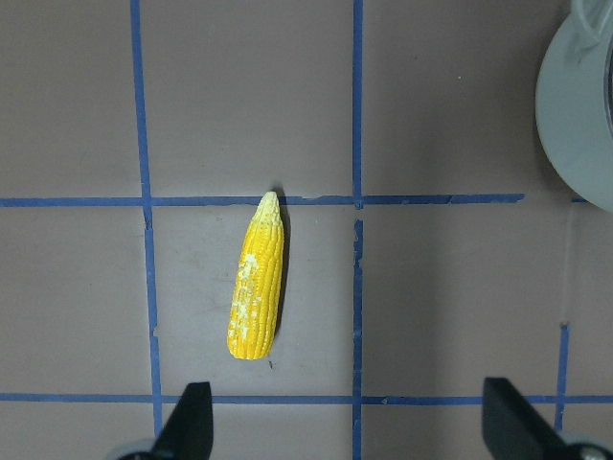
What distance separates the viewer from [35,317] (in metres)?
0.525

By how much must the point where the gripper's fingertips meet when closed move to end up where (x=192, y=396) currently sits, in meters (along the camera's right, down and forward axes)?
(-0.048, -0.008, -0.026)

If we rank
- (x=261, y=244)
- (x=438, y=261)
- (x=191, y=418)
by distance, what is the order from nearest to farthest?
(x=191, y=418) < (x=261, y=244) < (x=438, y=261)

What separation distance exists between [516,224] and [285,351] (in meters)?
0.300

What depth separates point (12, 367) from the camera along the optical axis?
1.754 feet

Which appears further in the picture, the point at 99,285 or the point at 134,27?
the point at 99,285

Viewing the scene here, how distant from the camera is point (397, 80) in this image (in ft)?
1.572

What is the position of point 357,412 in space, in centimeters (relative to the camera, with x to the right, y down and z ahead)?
(5.8, 21.6, 53.1)

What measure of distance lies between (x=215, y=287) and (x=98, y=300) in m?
0.140

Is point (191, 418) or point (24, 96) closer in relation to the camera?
point (191, 418)

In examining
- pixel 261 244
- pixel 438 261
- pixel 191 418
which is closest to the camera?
pixel 191 418

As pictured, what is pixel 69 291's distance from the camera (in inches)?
20.48

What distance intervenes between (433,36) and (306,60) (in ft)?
0.452

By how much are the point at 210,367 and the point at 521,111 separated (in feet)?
1.498

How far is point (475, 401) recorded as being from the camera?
52.6cm

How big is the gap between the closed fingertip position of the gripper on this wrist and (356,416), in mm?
408

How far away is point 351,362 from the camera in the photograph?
524 mm

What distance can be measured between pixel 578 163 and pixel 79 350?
1.902ft

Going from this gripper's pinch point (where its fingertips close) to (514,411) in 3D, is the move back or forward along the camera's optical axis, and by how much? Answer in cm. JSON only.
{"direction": "back", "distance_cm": 3.8}

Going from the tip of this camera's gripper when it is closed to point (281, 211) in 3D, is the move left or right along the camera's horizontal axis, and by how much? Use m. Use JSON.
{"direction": "left", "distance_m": 0.044}

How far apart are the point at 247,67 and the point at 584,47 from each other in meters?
0.319

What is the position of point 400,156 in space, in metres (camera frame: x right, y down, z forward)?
(0.101, -0.083, 0.490)

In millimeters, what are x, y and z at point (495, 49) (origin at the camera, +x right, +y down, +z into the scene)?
(199, -194, 473)

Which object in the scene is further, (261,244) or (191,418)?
(261,244)

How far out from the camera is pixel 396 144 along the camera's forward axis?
0.488 m

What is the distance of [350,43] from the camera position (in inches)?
18.72

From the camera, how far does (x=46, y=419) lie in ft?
1.781
